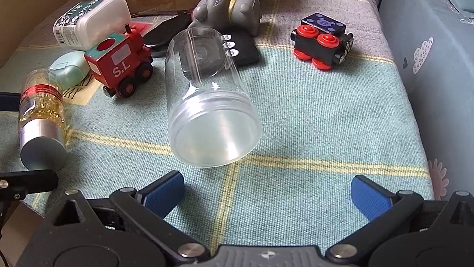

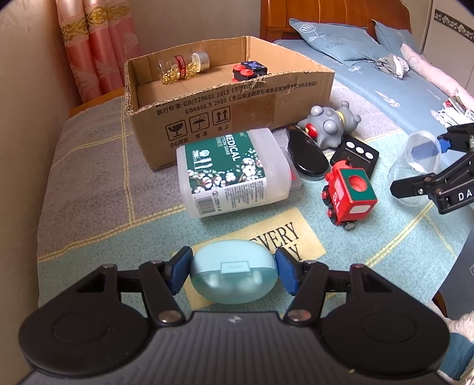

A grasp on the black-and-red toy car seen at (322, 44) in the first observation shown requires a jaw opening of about 5.0 cm.
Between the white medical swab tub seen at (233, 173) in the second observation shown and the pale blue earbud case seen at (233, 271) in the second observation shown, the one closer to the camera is the pale blue earbud case.
